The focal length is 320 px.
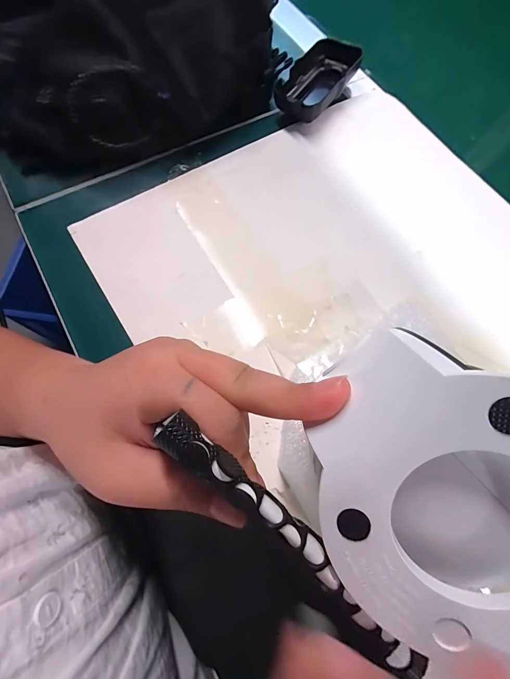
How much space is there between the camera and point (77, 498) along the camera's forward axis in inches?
7.80

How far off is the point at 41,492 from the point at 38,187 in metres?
0.263

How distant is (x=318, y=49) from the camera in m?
0.336

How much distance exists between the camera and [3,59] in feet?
0.956

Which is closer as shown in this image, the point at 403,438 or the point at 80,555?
the point at 403,438

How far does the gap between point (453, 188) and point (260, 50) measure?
8.62 inches

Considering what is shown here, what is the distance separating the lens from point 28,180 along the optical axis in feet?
0.968

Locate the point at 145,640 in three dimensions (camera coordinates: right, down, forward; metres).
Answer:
(-0.062, 0.170, 0.184)

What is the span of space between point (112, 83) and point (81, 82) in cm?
2.5

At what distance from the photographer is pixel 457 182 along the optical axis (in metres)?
0.311

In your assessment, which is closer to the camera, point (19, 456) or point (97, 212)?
point (19, 456)

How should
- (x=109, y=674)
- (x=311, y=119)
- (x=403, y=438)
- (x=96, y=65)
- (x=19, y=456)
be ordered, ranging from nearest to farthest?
1. (x=403, y=438)
2. (x=109, y=674)
3. (x=19, y=456)
4. (x=96, y=65)
5. (x=311, y=119)

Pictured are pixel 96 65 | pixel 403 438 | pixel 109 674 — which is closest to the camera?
pixel 403 438

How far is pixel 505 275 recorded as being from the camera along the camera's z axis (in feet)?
0.946

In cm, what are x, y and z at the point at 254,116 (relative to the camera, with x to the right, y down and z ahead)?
(0.0, -22.7, 33.0)

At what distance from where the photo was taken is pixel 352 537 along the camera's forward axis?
10.8 centimetres

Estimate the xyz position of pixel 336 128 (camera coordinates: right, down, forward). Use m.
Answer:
(0.081, -0.211, 0.323)

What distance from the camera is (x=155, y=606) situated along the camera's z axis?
213 millimetres

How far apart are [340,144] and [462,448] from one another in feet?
1.056

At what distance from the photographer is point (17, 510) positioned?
0.543 ft

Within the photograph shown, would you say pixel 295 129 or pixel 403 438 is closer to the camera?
pixel 403 438

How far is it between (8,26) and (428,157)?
1.319ft
